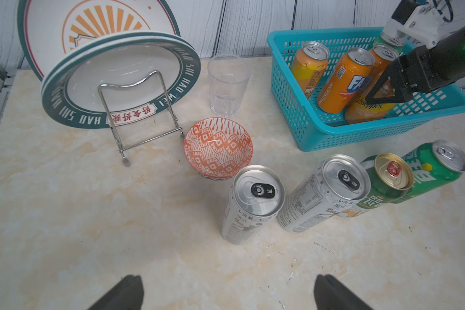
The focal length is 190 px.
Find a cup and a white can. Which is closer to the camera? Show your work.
Cup: pixel (228, 87), depth ≈ 33.9 cm
White can: pixel (338, 185), depth ≈ 20.0 cm
Comparison: 20.0 < 33.9
Closer to the camera: white can
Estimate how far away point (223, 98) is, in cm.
36.4
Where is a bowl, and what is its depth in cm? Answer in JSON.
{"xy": [217, 145], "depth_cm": 35.8}
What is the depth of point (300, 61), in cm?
35.2
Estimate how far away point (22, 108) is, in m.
0.363
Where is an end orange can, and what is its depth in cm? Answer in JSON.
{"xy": [351, 71], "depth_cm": 35.4}
